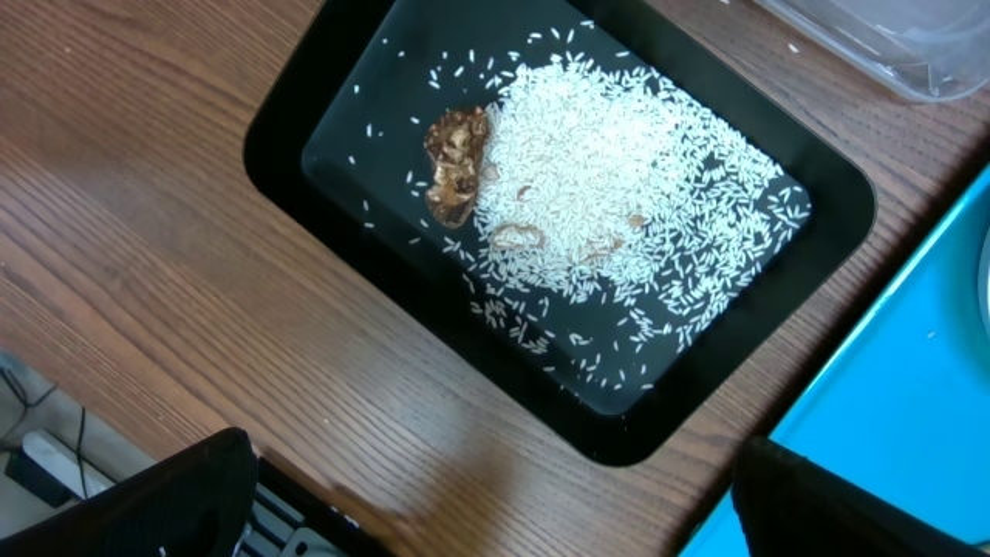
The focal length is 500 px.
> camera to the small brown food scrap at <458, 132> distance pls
Roughly 25.4 cm.
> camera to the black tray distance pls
Roughly 28.9 cm.
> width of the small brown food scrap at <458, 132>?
Roughly 2.6 cm.
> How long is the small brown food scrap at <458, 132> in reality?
Roughly 5.8 cm.
